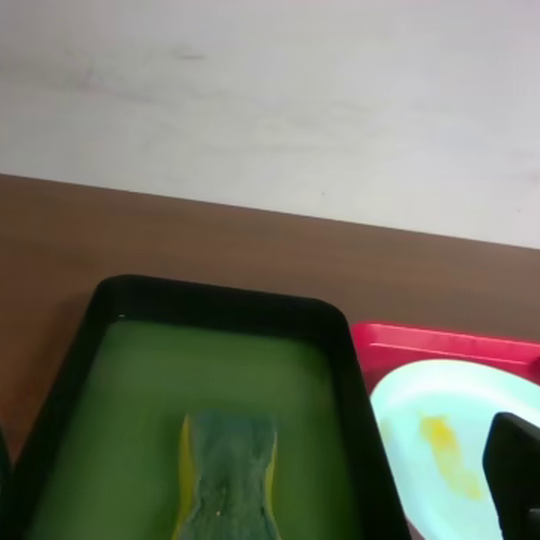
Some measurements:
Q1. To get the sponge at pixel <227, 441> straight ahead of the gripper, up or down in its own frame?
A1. down

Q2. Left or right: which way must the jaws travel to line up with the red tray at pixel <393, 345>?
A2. right

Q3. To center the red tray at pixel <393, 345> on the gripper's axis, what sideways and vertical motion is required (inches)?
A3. 4.8 in to the right, then 6.6 in down

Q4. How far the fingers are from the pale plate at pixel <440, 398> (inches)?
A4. 12.2 in

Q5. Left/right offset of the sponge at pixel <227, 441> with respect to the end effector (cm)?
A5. 1.2 cm to the left

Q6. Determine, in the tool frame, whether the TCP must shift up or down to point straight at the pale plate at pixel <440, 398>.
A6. down

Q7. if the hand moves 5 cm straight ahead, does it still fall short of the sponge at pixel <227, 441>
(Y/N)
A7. Y

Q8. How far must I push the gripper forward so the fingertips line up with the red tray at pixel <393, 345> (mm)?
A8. 273 mm

